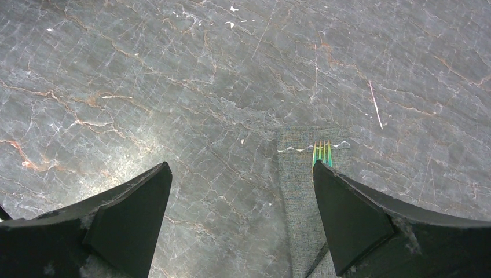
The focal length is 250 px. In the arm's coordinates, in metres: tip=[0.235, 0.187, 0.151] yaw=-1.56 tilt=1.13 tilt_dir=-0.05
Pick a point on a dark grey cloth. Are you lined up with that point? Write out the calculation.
Dark grey cloth: pixel (297, 137)
Spot straight below the gripper: (226, 184)
Error right in the image ≈ 0.076 m
Error up in the image ≈ 0.050 m
Image right, in the arm's axes = (cos(yaw), sin(yaw)) = (cos(-1.56), sin(-1.56)) = (0.011, -1.000)
Image up, in the arm's axes = (-sin(yaw), cos(yaw)) = (1.000, 0.011)
Move = error right × image right + error up × image up = 0.076 × (0.011, -1.000) + 0.050 × (1.000, 0.011) = (0.051, -0.075) m
New position = tip + move = (0.235, 0.187) + (0.051, -0.075) = (0.286, 0.112) m
Distance to move = √(0.051² + (-0.075)²) = 0.091 m
Lined up (within 0.02 m)? 0.091 ≥ 0.02, so no
